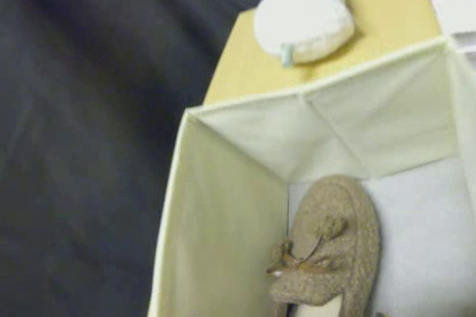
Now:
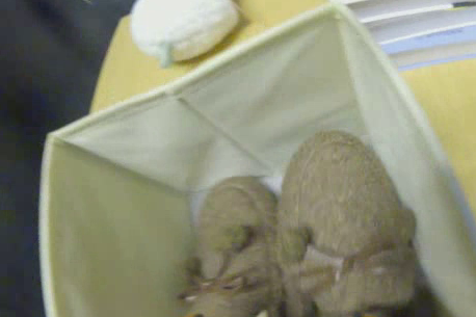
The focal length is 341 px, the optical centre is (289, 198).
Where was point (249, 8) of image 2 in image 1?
[365, 21]
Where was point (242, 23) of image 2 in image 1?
[357, 35]
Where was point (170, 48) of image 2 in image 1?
[291, 50]
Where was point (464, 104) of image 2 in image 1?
out of view
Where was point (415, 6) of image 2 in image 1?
out of view
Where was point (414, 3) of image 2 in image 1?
out of view
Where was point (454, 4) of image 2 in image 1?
out of view
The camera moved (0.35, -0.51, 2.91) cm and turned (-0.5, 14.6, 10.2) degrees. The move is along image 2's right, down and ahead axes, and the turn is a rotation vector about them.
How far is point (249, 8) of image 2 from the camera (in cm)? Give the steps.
In image 1: (365, 21)
Lens distortion: too large to triangulate
Depth ≈ 41.1 cm
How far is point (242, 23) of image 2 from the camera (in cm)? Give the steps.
In image 1: (357, 35)
Lens distortion: too large to triangulate
Depth ≈ 40.4 cm
